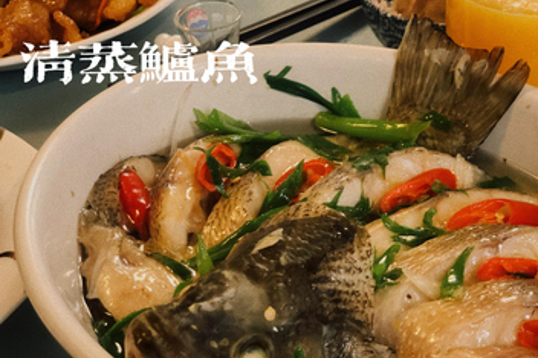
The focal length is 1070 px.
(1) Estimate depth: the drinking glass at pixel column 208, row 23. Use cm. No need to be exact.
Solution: 67 cm
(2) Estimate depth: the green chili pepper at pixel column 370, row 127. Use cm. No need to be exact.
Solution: 56 cm
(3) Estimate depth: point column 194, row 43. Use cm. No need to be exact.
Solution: 65 cm
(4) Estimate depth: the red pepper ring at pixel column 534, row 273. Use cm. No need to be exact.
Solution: 48 cm
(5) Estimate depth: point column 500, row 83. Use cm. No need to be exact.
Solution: 53 cm
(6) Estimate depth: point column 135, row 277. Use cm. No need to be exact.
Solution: 50 cm
